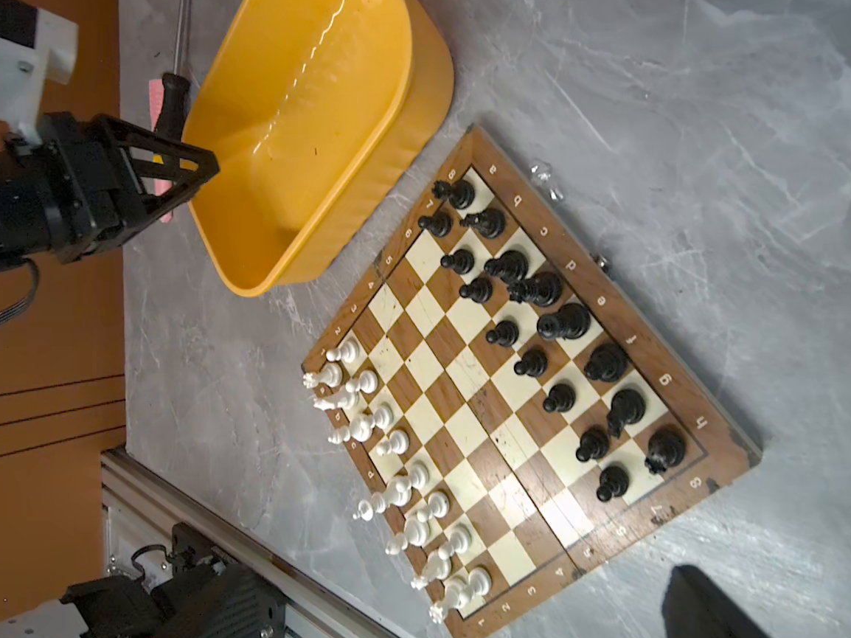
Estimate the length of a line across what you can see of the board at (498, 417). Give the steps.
Actual span ≈ 23.9 cm
Edge pixels: (371, 267), (615, 555)
Apparent span = √((615 − 371)² + (555 − 267)²) = 377 px
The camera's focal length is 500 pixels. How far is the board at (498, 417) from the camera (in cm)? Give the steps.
Distance = focal length × actual span ÷ apparent span = 500 × 23.9 ÷ 377 = 31.7 cm
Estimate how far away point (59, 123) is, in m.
0.281
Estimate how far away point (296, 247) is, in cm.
34.1
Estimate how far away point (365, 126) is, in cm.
38.2
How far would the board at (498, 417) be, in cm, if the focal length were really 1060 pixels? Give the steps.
Distance = focal length × actual span ÷ apparent span = 1060 × 23.9 ÷ 377 = 67.2 cm
